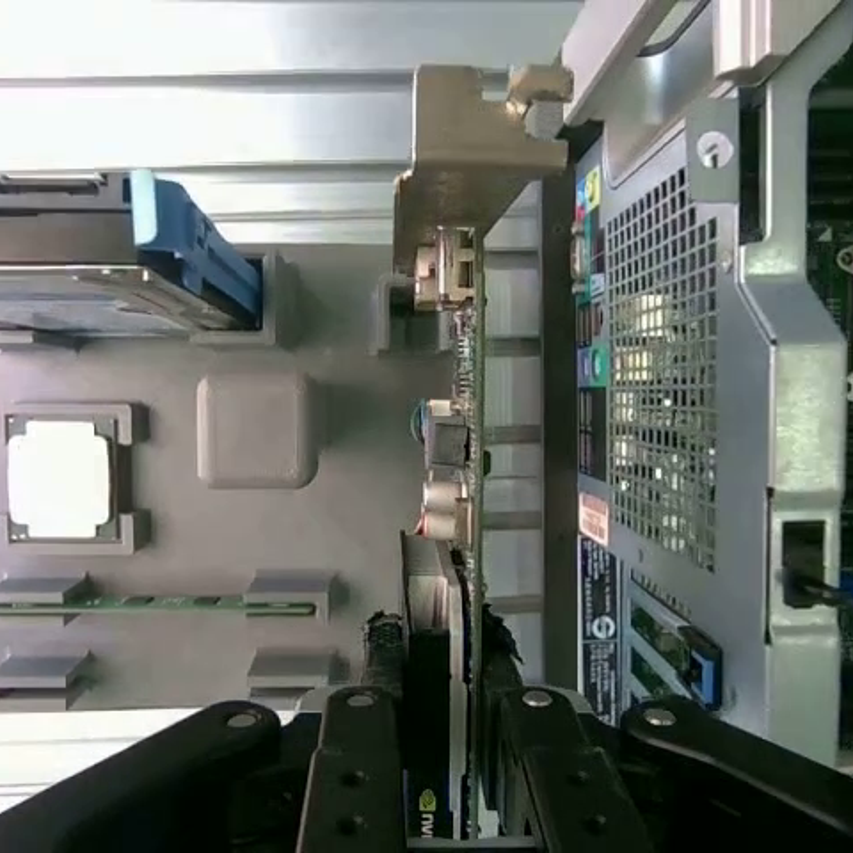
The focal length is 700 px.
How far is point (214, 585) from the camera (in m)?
0.314
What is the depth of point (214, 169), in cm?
31.1
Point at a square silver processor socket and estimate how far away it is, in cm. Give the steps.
Position in the image: (64, 448)
Opposite edges: (75, 403), (77, 552)
Size in pixels = √((77 - 75)² + (552 - 403)²) = 149 px
Real size ≈ 6.4 cm
Distance = focal length × real size / size in pixels = 700 × 6.4 / 149 = 30.1 cm
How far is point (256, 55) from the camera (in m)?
0.308
